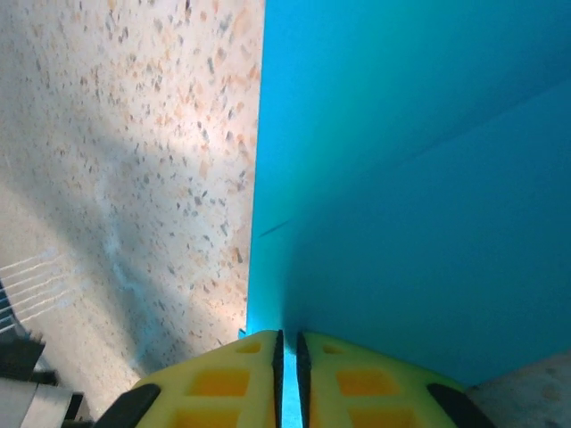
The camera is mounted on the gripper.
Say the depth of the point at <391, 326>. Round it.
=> The point at <391, 326> sits about 7 cm away.
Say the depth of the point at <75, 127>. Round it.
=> The point at <75, 127> sits about 15 cm away.
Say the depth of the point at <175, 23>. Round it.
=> The point at <175, 23> sits about 9 cm away.
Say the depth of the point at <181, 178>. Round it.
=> The point at <181, 178> sits about 11 cm away.
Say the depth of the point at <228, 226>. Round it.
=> The point at <228, 226> sits about 10 cm away.
